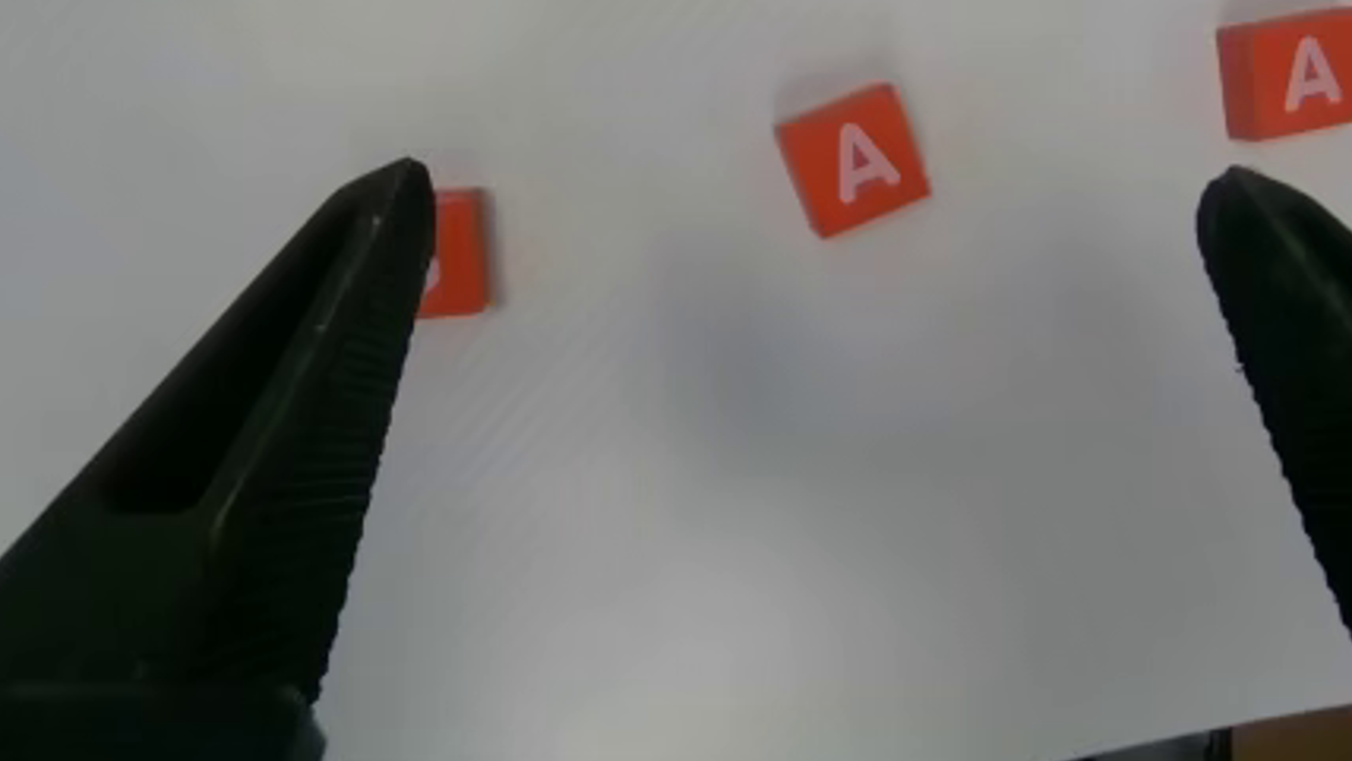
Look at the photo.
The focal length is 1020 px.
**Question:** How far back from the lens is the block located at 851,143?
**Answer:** Roughly 24.7 cm

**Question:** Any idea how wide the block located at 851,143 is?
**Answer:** Roughly 3.1 cm

